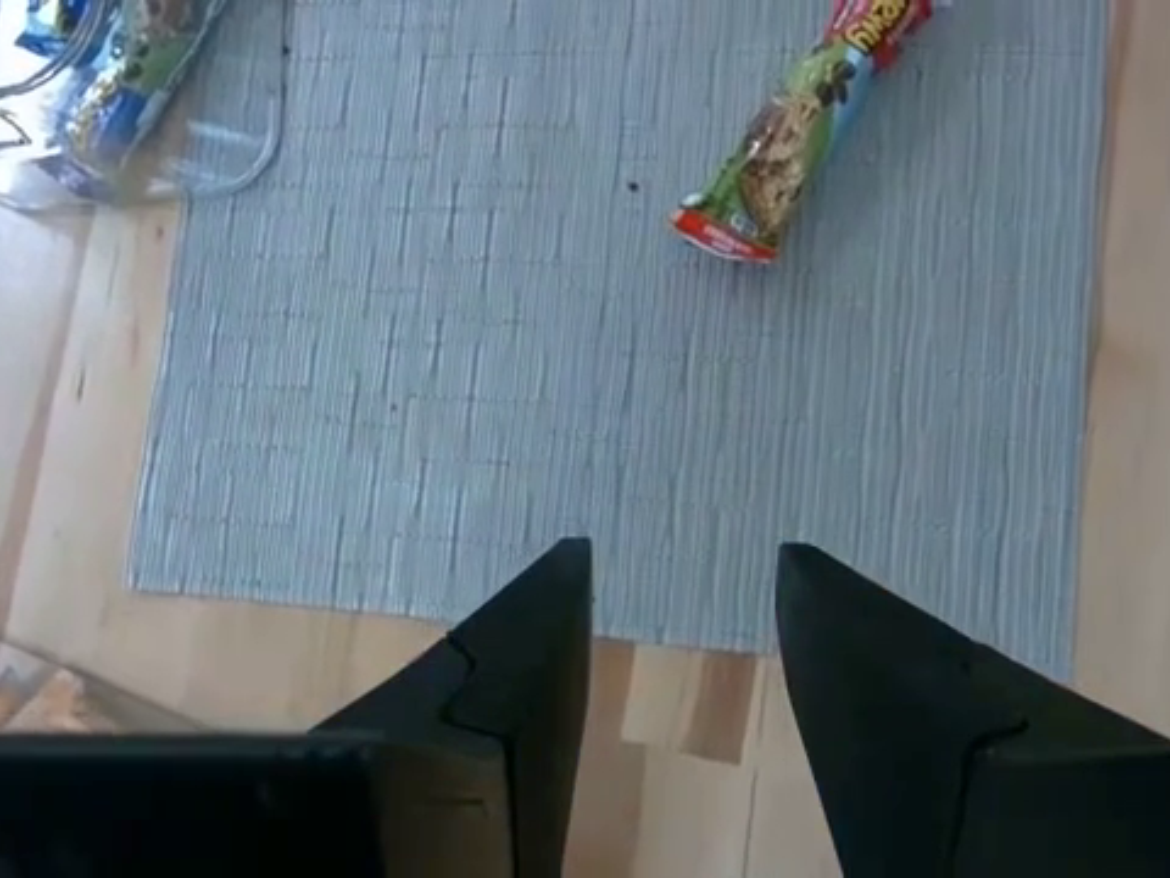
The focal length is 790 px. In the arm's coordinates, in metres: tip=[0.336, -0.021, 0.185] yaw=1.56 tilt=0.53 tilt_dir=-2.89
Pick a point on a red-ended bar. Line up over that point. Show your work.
Red-ended bar: pixel (795, 135)
Going straight down, the gripper lands at: (729, 581)
Gap right in the picture ≈ 0.028 m
Gap up in the picture ≈ 0.156 m
Picture right, in the arm's axes = (cos(yaw), sin(yaw)) = (cos(1.56), sin(1.56)) = (0.011, 1.000)
Picture up, in the arm's axes = (-sin(yaw), cos(yaw)) = (-1.000, 0.011)
Move = gap right × picture right + gap up × picture up = 0.028 × (0.011, 1.000) + 0.156 × (-1.000, 0.011) = (-0.156, 0.030) m
Goal = tip + move = (0.336, -0.021) + (-0.156, 0.030) = (0.180, 0.009) m
Length of the move = √((-0.156)² + 0.030²) = 0.159 m
Already lined up (within 0.02 m)? 0.159 ≥ 0.02, so no
